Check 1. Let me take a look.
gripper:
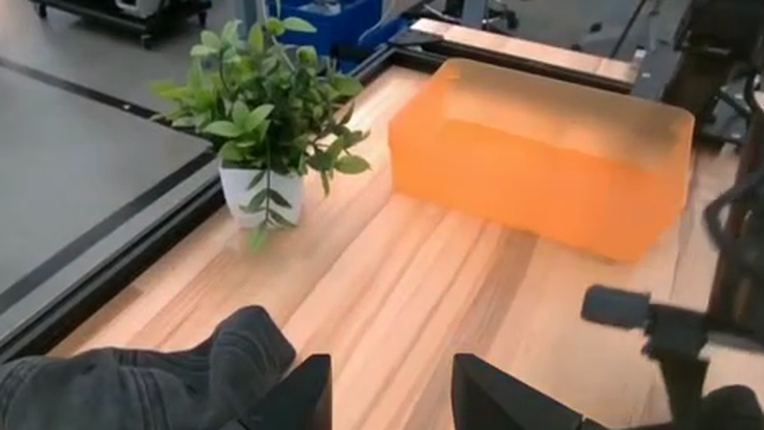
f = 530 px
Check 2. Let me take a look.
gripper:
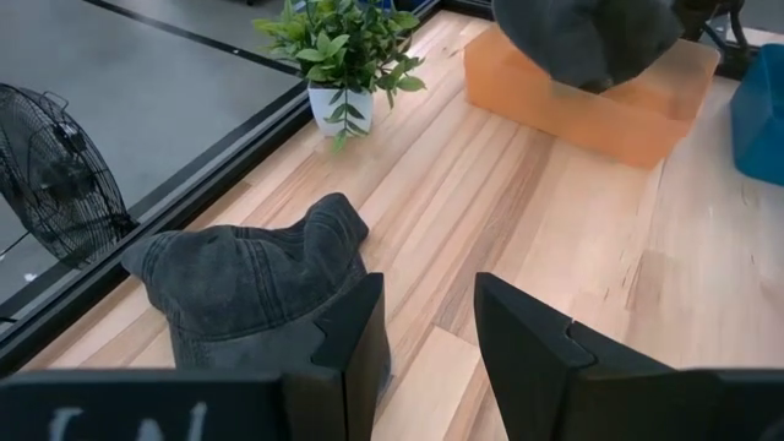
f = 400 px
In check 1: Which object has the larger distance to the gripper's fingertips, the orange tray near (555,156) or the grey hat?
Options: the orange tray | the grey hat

the orange tray

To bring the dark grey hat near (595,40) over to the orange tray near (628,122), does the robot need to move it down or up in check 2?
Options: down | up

down

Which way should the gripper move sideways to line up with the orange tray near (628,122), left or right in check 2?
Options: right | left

right

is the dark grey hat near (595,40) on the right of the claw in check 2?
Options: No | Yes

Yes

